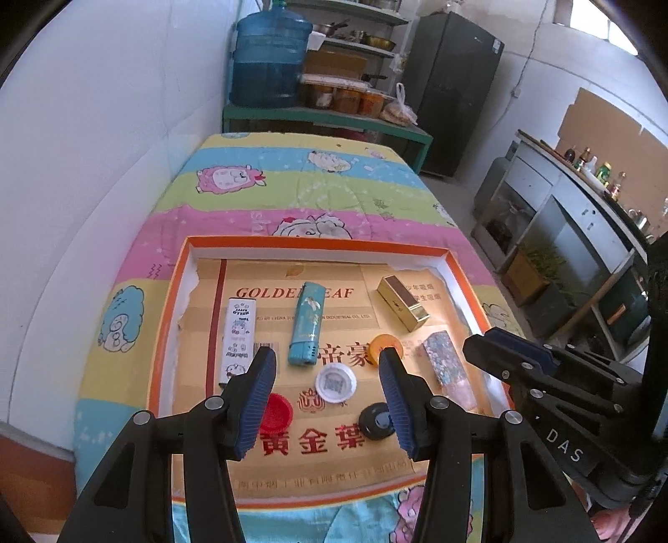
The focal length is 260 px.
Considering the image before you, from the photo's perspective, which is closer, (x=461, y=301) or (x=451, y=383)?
(x=451, y=383)

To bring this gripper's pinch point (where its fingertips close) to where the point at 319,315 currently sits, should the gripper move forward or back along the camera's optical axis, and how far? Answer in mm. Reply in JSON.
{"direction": "forward", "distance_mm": 91}

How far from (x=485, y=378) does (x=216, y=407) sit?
257mm

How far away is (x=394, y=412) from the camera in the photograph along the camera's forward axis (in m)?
0.090

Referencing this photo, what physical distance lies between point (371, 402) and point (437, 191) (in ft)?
6.593

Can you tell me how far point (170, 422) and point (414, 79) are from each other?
2235mm

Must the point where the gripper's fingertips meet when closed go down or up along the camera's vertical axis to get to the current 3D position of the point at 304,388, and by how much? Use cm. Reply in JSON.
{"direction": "down", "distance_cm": 4.4}

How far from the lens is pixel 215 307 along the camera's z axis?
8.63 inches

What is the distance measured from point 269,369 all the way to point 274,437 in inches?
3.57

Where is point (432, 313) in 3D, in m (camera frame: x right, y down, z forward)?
(0.113, 0.029, 0.265)

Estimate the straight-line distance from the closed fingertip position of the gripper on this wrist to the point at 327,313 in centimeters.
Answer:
11.0

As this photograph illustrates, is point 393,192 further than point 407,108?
No

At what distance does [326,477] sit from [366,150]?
0.650 m

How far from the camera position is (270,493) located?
13.2 cm

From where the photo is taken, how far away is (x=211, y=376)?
178 millimetres

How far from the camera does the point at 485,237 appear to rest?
1.354 metres

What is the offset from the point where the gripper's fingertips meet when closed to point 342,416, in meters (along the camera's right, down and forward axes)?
(0.011, 0.065, 0.051)

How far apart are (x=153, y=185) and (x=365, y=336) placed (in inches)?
14.62

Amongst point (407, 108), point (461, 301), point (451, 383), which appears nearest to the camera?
point (451, 383)

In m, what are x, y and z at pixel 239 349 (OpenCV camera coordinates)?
(-0.069, 0.048, 0.186)

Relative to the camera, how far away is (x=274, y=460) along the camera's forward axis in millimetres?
150

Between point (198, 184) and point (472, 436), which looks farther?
point (198, 184)

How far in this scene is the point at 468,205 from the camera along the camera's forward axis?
1.800m

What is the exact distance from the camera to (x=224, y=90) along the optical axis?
63.9 cm

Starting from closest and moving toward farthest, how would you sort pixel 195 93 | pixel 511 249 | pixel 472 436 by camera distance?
pixel 472 436, pixel 195 93, pixel 511 249

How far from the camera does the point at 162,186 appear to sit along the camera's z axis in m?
0.338

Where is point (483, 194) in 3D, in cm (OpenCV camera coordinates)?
(110.5, -65.6, 152.0)
